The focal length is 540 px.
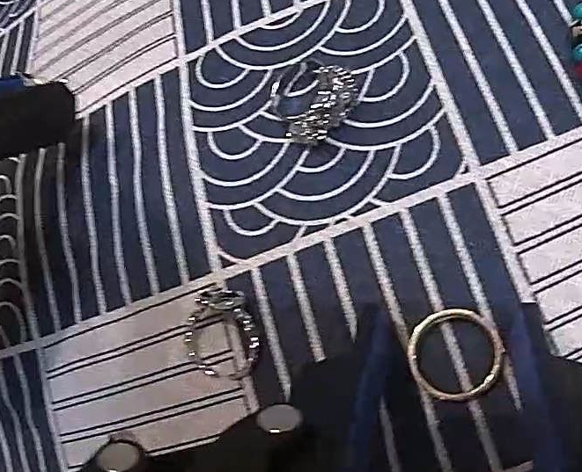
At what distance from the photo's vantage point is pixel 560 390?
8.4cm

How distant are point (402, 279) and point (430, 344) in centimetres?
1.7

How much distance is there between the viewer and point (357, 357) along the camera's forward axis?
104mm

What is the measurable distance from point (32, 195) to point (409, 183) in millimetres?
135

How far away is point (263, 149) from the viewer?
154mm

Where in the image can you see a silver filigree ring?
(224, 331)

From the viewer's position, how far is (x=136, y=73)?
0.180 metres

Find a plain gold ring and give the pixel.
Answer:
[455,353]

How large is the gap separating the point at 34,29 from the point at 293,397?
20.3 cm

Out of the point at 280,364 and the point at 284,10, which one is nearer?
the point at 280,364

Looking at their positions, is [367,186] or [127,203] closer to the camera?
[367,186]

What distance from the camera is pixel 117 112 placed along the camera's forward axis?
0.179 metres

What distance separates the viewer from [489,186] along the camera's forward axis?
0.421 feet

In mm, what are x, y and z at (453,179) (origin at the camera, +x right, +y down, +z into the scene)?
(41, -14, 132)

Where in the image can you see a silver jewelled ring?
[313,103]

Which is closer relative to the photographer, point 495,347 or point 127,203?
point 495,347

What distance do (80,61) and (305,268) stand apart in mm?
125

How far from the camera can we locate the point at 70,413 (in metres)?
0.159

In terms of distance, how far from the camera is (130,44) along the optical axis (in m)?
0.185

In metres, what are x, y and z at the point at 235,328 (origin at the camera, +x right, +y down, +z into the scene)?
(-0.016, 0.025, 0.145)
